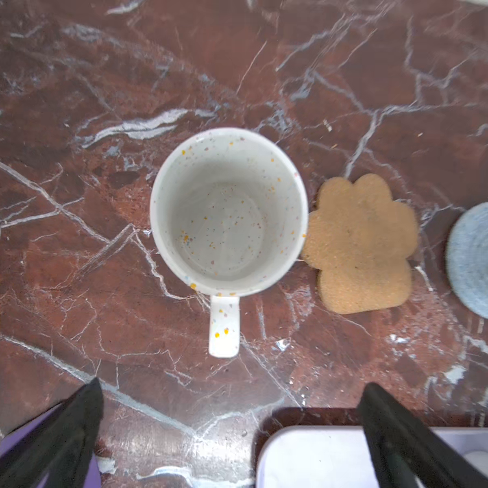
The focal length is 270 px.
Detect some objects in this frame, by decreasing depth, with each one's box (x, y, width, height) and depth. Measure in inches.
brown flower-shaped coaster: [302, 174, 115, 140], 10.2 in
white speckled mug: [150, 128, 158, 230], 9.6 in

